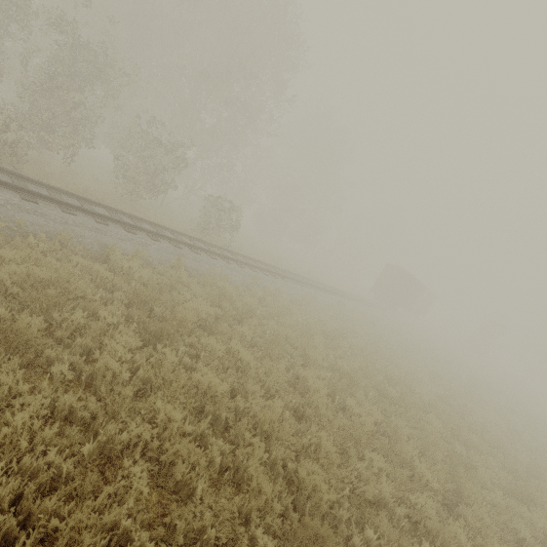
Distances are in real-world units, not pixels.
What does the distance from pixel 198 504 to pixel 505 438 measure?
14.9 metres

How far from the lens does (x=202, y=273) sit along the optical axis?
38.5 ft

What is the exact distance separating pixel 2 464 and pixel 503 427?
1713 centimetres

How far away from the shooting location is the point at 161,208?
20663 mm

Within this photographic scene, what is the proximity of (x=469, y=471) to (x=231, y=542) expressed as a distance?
7.49m

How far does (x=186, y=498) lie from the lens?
3724mm

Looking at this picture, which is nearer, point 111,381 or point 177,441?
point 177,441

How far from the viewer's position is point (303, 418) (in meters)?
6.68

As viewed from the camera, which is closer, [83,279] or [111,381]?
[111,381]

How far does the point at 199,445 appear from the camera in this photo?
4657 millimetres

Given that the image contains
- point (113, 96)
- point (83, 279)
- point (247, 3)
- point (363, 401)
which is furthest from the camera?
point (247, 3)

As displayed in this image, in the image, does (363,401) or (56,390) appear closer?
(56,390)

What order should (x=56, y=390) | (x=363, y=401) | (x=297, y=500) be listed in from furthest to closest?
(x=363, y=401)
(x=297, y=500)
(x=56, y=390)

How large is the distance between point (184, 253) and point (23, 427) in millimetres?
9292

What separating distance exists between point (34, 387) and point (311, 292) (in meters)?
17.4

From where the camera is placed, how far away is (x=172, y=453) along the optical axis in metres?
3.78

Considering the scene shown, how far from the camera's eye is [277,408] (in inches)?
233

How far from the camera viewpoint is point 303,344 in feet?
32.8

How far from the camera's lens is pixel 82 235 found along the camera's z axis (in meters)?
8.54

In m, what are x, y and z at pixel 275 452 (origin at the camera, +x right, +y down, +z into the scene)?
(0.02, 2.85, 4.90)

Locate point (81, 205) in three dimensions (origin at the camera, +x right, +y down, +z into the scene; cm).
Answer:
(-669, -237, 1063)
